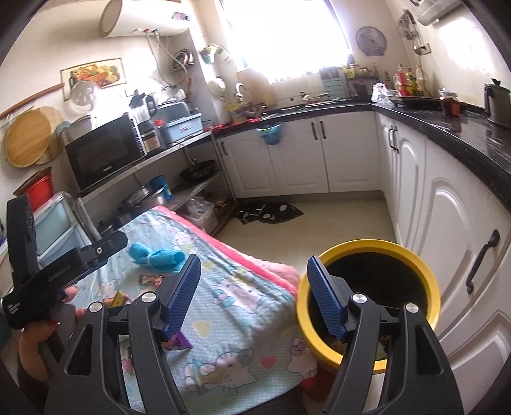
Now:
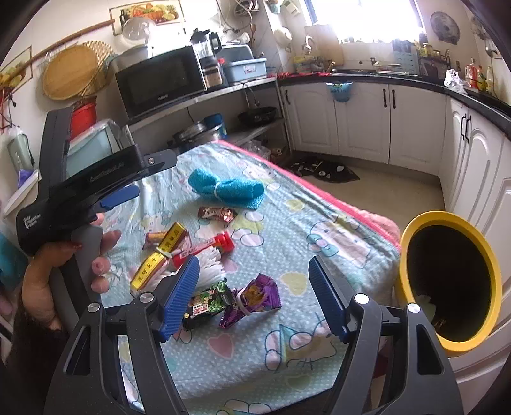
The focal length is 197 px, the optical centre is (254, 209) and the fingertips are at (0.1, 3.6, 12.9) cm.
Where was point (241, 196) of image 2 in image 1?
[167, 263]
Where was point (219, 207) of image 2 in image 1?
[153, 274]
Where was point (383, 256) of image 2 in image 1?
[273, 301]
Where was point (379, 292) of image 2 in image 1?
[276, 330]
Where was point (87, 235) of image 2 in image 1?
[62, 313]
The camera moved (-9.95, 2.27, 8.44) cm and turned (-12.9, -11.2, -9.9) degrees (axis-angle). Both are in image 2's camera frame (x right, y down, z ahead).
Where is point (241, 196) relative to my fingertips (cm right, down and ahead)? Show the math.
Same point in image 1: (167, 263)
Lens distortion: too large to triangulate
Estimated depth ~ 35.9 cm
Right of the camera ~ -2.2 cm
Down from the camera ~ -2.5 cm
From the fingertips = (right, down, depth) - fingertips = (-2.2, -2.5, 35.9) - (0.1, 3.6, 12.9) = (-2.3, -6.1, 23.0) cm
Between the fingers? no
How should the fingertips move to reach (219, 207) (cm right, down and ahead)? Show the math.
Same point in image 1: (153, 274)
Lens distortion: too large to triangulate
Estimated depth ~ 35.8 cm
Right of the camera = (x - centre x) * depth / focal length = (219 - 254) * 35.8 / 197 = -6.4 cm
Down from the camera = (y - centre y) * depth / focal length = (207 - 209) * 35.8 / 197 = -0.4 cm
From the fingertips = (right, down, depth) - fingertips = (-6.4, -0.4, 35.8) - (0.1, 3.6, 12.9) = (-6.5, -4.0, 22.9) cm
Between the fingers? no
